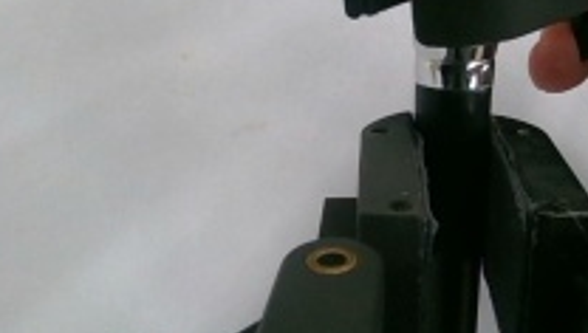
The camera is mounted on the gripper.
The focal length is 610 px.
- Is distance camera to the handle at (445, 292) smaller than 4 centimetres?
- no
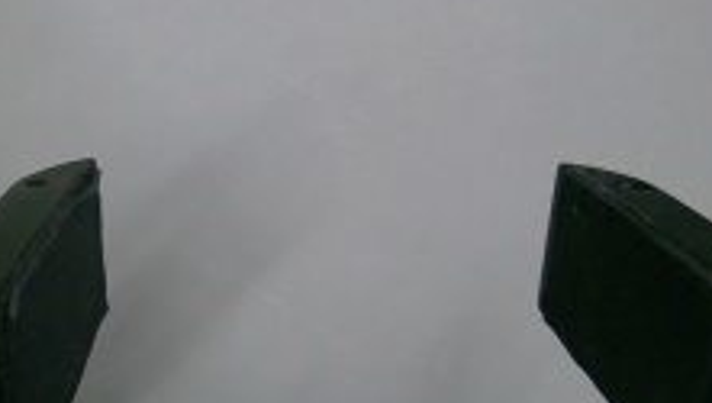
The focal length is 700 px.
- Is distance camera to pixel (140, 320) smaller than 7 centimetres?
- no
